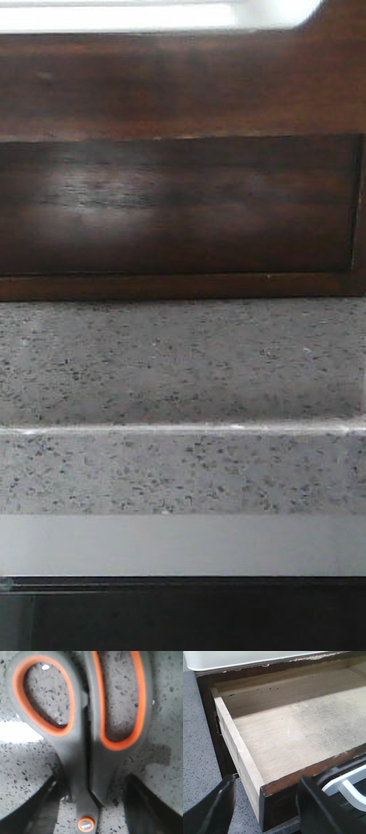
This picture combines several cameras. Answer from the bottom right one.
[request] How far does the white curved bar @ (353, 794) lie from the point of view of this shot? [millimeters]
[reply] 146 millimeters from the camera.
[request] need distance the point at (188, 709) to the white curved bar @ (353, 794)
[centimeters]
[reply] They're about 48.5 centimeters apart.
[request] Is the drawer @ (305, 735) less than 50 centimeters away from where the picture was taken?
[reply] yes
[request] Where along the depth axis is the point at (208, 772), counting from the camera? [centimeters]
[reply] Approximately 36.7 centimeters.
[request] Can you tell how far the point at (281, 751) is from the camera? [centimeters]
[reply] The camera is 26.5 centimeters from the point at (281, 751).
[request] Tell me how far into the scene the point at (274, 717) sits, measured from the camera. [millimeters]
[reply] It's about 305 millimeters away.
